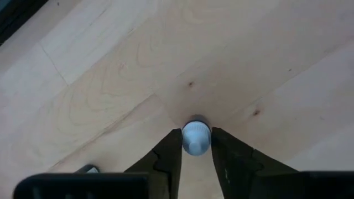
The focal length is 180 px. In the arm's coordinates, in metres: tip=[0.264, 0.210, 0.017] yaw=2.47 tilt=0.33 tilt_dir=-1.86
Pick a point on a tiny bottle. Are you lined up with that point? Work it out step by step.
Tiny bottle: at (196, 136)
Spot straight below the gripper: (195, 132)
Gap right in the picture ≈ 0.002 m
Gap up in the picture ≈ 0.001 m
Picture right, in the arm's axes = (cos(yaw), sin(yaw)) = (cos(2.47), sin(2.47)) = (-0.783, 0.622)
Picture up, in the arm's axes = (-sin(yaw), cos(yaw)) = (-0.622, -0.783)
Move = gap right · picture right + gap up · picture up = 0.002 · (-0.783, 0.622) + 0.001 · (-0.622, -0.783) = (-0.002, 0.000) m
New position = tip + move = (0.264, 0.210) + (-0.002, 0.000) = (0.262, 0.210) m
Length of the move = √((-0.002)² + 0.000²) = 0.002 m
Lined up (within 0.02 m)? 0.002 < 0.02, so yes
